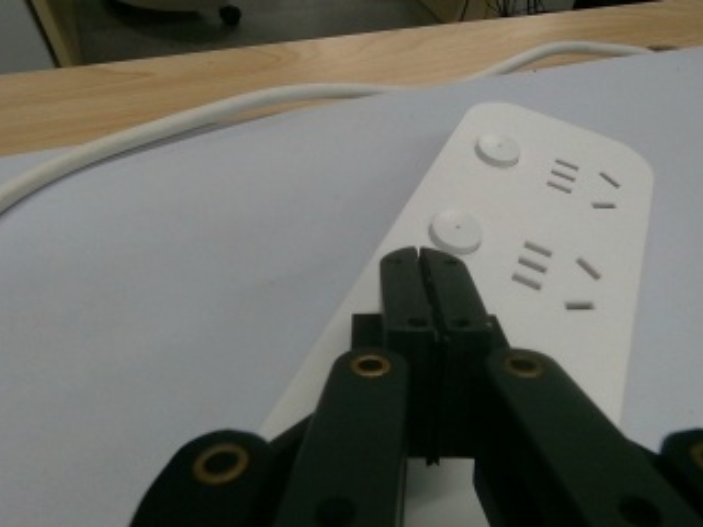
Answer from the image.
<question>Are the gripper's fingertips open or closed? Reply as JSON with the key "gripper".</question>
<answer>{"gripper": "closed"}</answer>
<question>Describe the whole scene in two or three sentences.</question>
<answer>A black two-fingered gripper reaches over a white power strip with round buttons and socket slots. The strip lies on a pale, plain surface, with a white cable running across behind it. Beyond that are a light wood edge and a grey floor.</answer>
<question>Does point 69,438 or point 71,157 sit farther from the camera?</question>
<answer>point 71,157</answer>
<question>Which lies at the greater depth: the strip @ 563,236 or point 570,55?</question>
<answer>point 570,55</answer>
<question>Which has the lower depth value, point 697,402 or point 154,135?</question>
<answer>point 697,402</answer>
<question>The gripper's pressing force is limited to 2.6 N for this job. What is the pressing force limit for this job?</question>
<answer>The pressing force limit is 2.6 N.</answer>
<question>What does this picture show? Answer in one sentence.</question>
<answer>It shows a dark robot gripper in front of a white multi-socket power strip on a pale tabletop.</answer>
